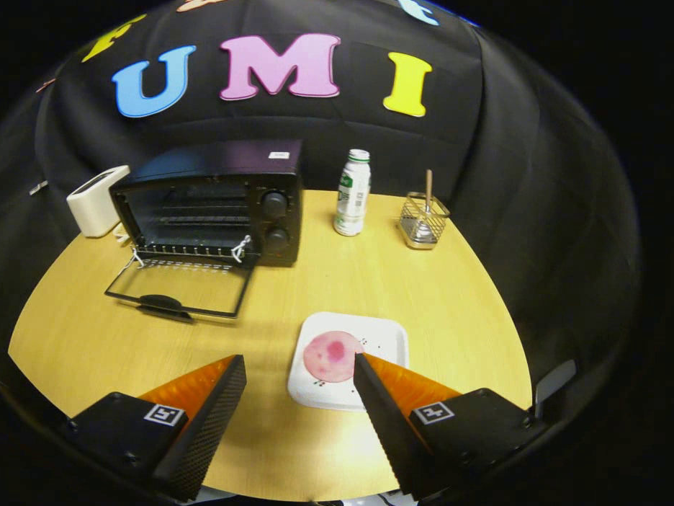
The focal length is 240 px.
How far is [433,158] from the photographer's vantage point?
2.513 feet

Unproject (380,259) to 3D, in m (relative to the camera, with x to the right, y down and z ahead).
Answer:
(0.087, 0.015, 0.462)

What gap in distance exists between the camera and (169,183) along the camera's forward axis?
263mm

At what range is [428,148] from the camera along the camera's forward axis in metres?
0.73

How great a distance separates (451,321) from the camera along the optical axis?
35.1cm

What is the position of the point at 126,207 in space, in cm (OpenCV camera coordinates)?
(-36.7, -10.2, 28.8)

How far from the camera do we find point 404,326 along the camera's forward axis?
340 mm

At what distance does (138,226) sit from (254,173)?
0.924 ft

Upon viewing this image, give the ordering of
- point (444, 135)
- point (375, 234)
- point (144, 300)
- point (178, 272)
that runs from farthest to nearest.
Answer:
point (444, 135) > point (375, 234) > point (178, 272) > point (144, 300)

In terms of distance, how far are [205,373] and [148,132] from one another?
0.84 m

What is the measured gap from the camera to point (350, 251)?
473 mm

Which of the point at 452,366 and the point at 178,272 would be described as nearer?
the point at 452,366

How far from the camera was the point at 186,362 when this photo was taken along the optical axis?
9.58 inches

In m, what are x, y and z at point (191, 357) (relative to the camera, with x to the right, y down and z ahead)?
(-0.198, 0.167, 0.253)

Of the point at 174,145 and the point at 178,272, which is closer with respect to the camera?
the point at 178,272

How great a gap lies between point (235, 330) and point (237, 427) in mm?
165

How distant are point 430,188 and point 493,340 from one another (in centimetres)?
39.1

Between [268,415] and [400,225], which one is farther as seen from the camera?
[400,225]

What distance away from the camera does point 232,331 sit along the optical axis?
301 mm

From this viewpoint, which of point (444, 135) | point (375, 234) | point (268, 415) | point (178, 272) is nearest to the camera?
point (268, 415)

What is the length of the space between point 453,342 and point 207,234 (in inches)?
19.52

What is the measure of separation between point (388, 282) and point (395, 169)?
0.55m

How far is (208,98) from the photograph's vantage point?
47.7cm
